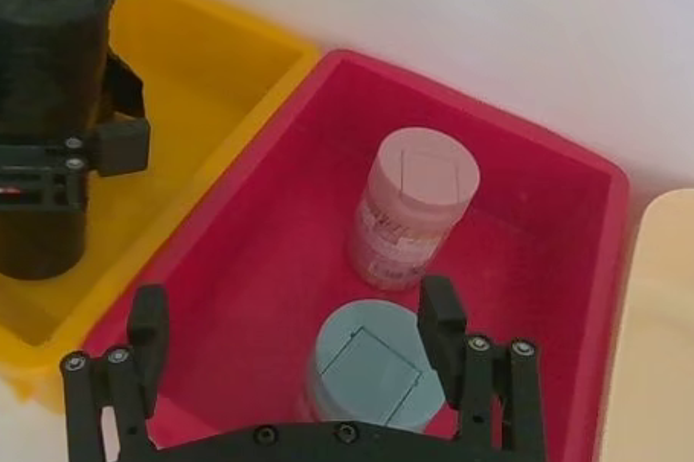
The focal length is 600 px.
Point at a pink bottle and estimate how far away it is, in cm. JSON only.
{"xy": [412, 203], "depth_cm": 27.6}
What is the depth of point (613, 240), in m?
0.288
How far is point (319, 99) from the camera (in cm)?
35.1
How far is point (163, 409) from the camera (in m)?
0.208
